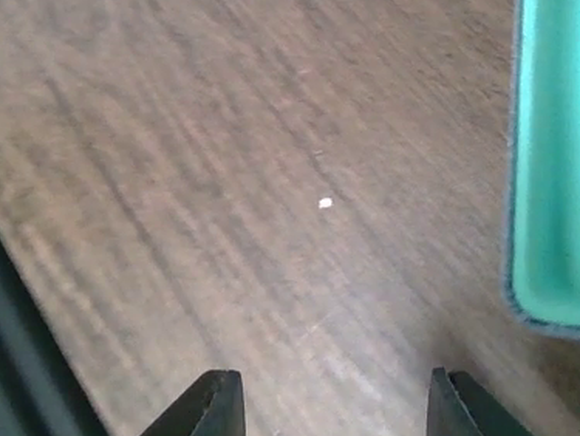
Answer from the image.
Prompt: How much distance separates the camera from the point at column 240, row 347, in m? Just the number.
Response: 0.156

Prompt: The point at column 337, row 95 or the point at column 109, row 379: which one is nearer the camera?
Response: point at column 337, row 95

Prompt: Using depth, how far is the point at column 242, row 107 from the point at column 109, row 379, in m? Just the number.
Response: 0.085

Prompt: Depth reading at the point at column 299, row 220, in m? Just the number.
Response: 0.151

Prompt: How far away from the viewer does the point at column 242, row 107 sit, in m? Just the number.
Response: 0.162

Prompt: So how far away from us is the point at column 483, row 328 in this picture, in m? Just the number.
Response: 0.127

